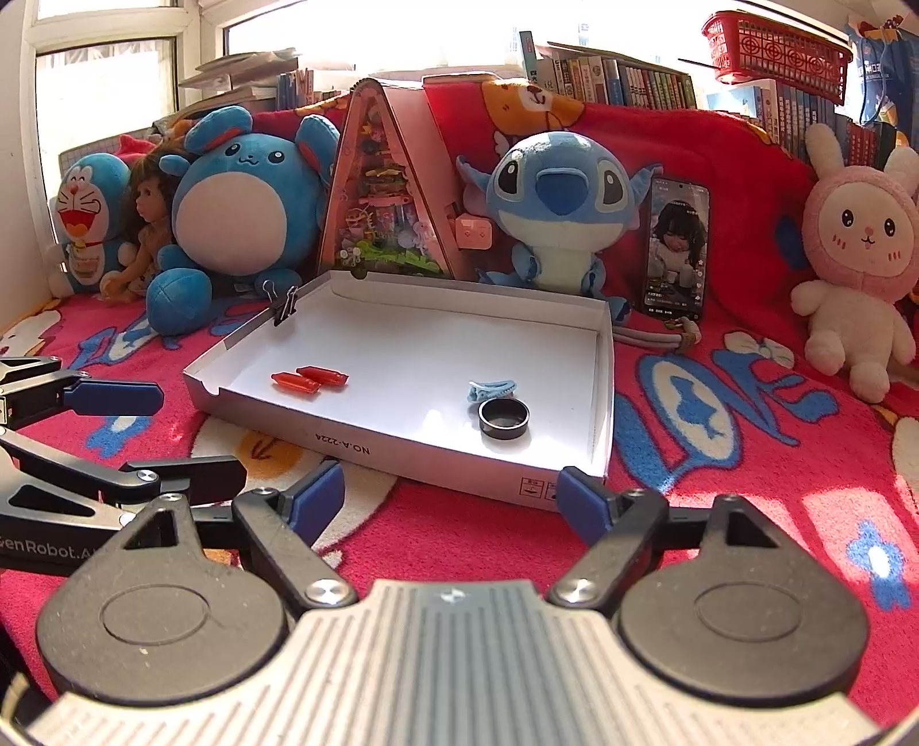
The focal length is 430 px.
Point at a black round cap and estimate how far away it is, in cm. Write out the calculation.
Position in the image: (504, 418)
Edges: (478, 419), (528, 419)
Size in pixels = 528 - 478 = 50 px
Real size ≈ 3.4 cm
Depth = focal length * real size / size in pixels = 430 * 3.4 / 50 = 29.2 cm
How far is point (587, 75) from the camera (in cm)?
43.6
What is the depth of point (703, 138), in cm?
37.9
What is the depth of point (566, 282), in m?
0.40
